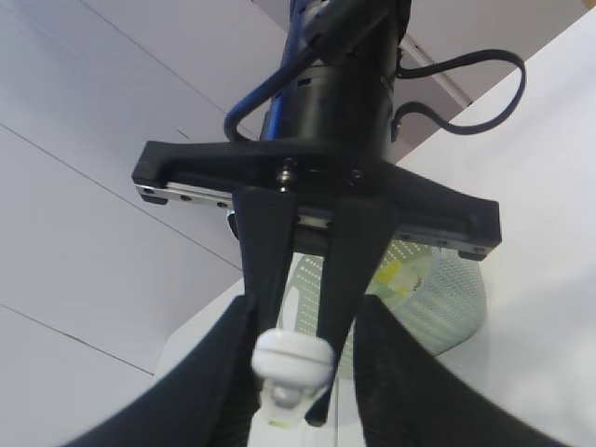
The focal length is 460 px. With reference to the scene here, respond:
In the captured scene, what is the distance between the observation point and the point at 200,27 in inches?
56.51

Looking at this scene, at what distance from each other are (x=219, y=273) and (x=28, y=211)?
485mm

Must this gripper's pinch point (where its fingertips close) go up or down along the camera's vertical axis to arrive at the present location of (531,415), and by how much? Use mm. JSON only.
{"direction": "down", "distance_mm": 121}

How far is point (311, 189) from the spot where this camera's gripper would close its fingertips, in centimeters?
7.5

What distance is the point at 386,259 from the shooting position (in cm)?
54.3

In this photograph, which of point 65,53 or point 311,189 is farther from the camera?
point 65,53

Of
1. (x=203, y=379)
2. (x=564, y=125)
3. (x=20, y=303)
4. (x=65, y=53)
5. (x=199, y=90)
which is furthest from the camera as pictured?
(x=199, y=90)

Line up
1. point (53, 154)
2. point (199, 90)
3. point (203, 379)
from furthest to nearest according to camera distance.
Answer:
point (199, 90) > point (53, 154) > point (203, 379)

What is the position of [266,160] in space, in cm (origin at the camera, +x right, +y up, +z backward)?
(-1.3, 1.9, -18.0)

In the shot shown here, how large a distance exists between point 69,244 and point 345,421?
76.7 cm

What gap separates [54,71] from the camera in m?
1.22

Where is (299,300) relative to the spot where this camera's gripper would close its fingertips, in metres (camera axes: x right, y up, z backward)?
(-0.002, -0.078, -0.424)

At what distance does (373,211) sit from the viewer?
0.18 meters

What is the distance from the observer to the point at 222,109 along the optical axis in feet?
5.33

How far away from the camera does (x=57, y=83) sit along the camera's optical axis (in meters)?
1.21

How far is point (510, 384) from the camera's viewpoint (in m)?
0.37

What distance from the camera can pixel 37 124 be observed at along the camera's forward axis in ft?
3.61

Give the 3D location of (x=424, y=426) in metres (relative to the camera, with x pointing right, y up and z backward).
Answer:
(0.018, -0.031, -0.065)

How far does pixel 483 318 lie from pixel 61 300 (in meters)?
0.83

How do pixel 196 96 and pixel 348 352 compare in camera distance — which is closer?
pixel 348 352

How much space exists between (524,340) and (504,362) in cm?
2.5

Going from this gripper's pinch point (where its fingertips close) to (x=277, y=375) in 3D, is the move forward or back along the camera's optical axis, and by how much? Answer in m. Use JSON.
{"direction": "back", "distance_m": 0.027}

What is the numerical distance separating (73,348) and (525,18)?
135.0cm

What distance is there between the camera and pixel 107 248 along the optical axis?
1060 mm

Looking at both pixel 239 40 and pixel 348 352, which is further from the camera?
pixel 239 40

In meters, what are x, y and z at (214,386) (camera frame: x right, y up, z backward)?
(-0.014, -0.030, -0.077)
